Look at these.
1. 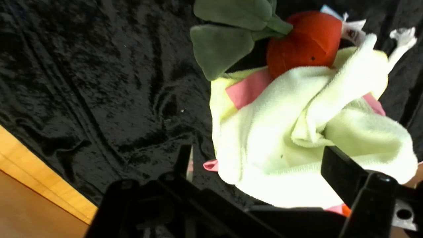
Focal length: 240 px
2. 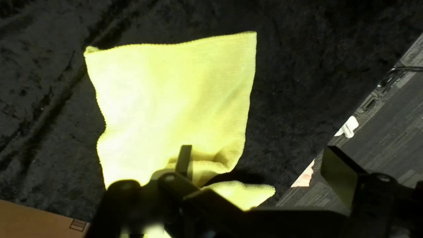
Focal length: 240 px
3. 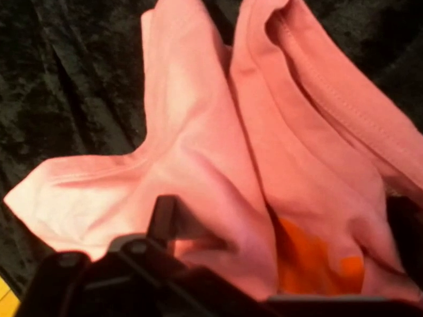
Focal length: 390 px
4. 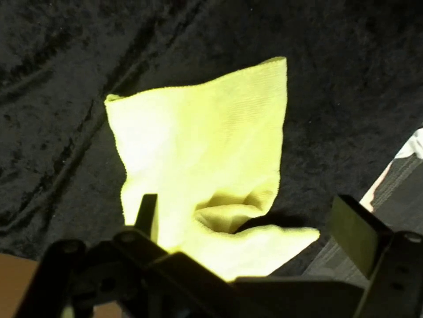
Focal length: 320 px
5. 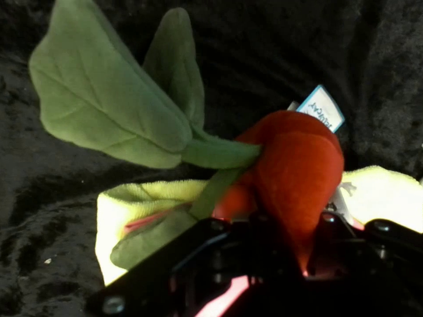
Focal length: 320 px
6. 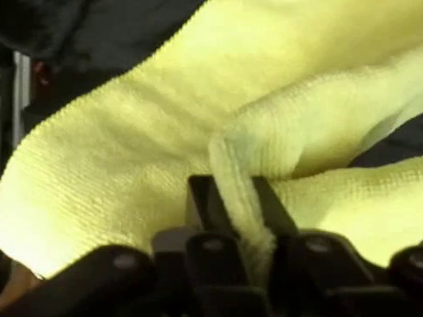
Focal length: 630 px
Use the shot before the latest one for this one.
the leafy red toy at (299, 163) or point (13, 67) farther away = point (13, 67)
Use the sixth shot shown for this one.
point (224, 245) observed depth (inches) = 5.1
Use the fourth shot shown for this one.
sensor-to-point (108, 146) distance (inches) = 11.2
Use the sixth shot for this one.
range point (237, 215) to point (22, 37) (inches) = 10.9
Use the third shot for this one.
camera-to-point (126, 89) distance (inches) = 8.8
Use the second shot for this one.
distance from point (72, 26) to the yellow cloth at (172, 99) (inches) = 4.0
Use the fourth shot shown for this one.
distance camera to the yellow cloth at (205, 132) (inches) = 10.3
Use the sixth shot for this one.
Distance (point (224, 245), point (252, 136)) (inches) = 1.7
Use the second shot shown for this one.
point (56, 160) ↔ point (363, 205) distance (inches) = 11.3
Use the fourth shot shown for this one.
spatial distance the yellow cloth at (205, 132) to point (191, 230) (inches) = 3.5
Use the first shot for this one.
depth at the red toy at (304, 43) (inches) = 9.1
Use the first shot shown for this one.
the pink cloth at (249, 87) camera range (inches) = 11.8
